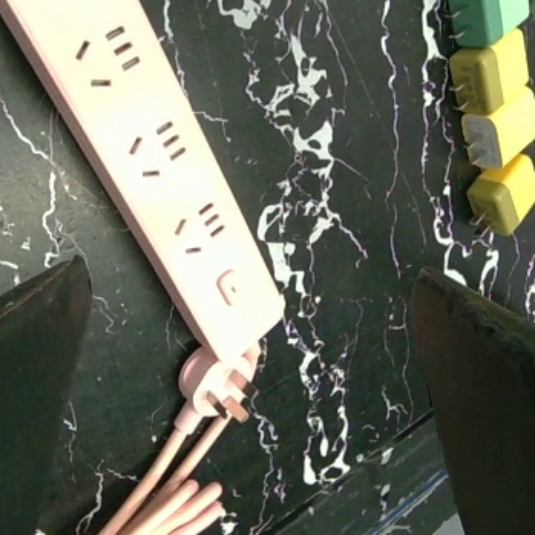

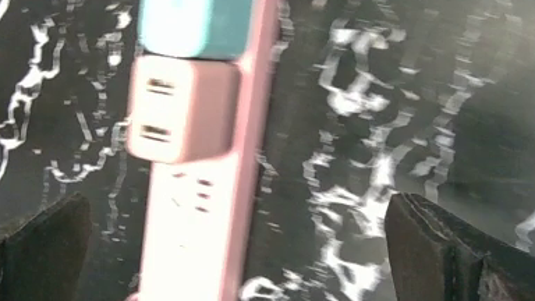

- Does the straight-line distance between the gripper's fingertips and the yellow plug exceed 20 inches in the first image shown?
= no
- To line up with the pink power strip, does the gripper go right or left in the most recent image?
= left
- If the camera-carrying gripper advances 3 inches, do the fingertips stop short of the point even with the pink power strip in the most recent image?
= no
